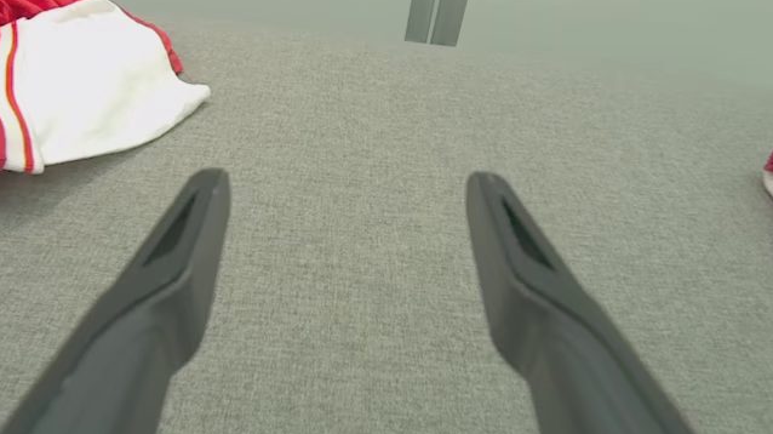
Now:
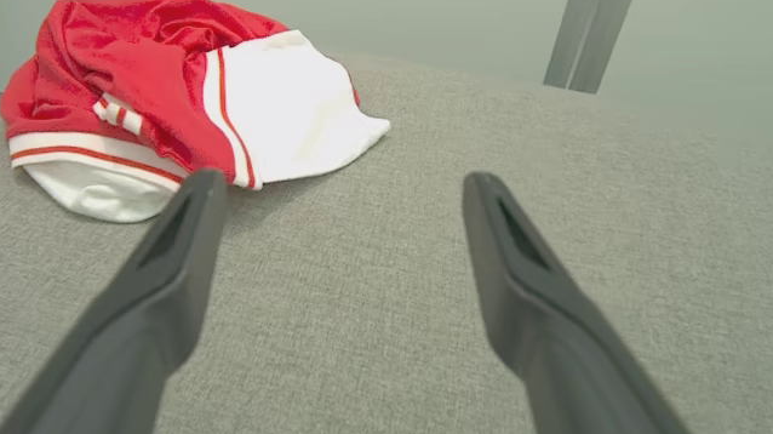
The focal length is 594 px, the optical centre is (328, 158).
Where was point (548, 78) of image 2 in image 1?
[409, 32]
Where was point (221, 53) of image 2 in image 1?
[15, 27]
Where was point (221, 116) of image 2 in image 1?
[3, 96]
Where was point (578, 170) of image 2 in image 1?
[405, 120]
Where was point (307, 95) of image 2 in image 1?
[112, 64]
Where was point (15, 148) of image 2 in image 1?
out of view
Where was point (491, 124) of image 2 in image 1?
[321, 80]
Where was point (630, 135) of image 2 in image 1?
[461, 80]
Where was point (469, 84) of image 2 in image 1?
[306, 42]
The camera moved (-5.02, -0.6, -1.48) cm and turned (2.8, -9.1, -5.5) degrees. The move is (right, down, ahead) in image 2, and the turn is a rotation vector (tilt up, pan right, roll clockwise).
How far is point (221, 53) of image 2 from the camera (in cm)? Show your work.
Same point in image 1: (15, 27)
Lens distortion: small
Corrected for the turn = (15, 27) rotated by (-2.8, 9.1, 5.5) degrees = (141, 42)
Parallax in x = 141 - 221 = -80 px
Pixels from centre = 141 - 328 = -187 px
Depth = (focal length * move right - pixels from centre * move ahead) / parallax = (594 * (-5.02) - (-187) * (-1.48)) / (-80) = (-2981.88 - 276.76) / (-80) = -3258.64 / (-80) = 40.7 cm
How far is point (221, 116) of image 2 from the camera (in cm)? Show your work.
Same point in image 1: (3, 96)
Lens distortion: small
Corrected for the turn = (3, 96) rotated by (-2.8, 9.1, 5.5) degrees = (123, 104)
Parallax in x = 123 - 221 = -98 px
Pixels from centre = 123 - 328 = -205 px
Depth = (focal length * move right - pixels from centre * move ahead) / parallax = (594 * (-5.02) - (-205) * (-1.48)) / (-98) = (-2981.88 - 303.4) / (-98) = -3285.28 / (-98) = 33.5 cm
